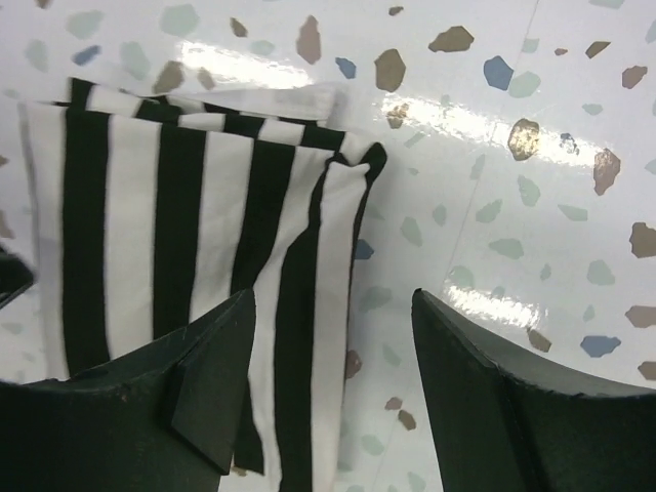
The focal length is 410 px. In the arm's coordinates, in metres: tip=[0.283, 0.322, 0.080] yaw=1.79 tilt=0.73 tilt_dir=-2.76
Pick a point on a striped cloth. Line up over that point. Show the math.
Striped cloth: pixel (171, 209)
Where the gripper would land: (347, 274)
Offset right in the image: about -0.077 m
Offset up in the image: about 0.031 m
Image right, in the arm's axes = (cos(yaw), sin(yaw)) = (cos(1.79), sin(1.79)) = (-0.217, 0.976)
Image up, in the arm's axes = (-sin(yaw), cos(yaw)) = (-0.976, -0.217)
Move = offset right * image right + offset up * image up = -0.077 * (-0.217, 0.976) + 0.031 * (-0.976, -0.217) = (-0.014, -0.082) m
Target = tip + move = (0.283, 0.322) + (-0.014, -0.082) = (0.269, 0.240) m
Distance to move = sqrt((-0.014)^2 + (-0.082)^2) = 0.083 m
Lined up before the move (within 0.02 m)? 0.083 >= 0.02, so no
